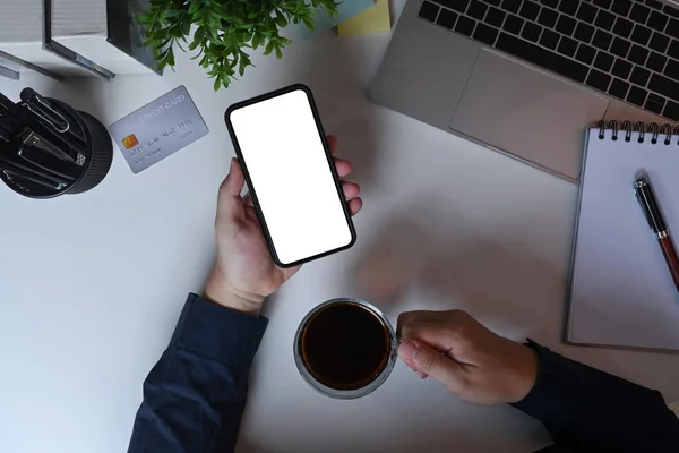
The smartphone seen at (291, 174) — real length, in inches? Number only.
5.8
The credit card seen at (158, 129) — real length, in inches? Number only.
3.3
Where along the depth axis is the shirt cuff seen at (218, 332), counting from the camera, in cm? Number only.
80.5
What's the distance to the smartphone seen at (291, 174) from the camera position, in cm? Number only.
75.0
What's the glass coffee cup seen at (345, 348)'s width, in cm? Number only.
8.6
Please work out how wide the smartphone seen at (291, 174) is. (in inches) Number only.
2.9
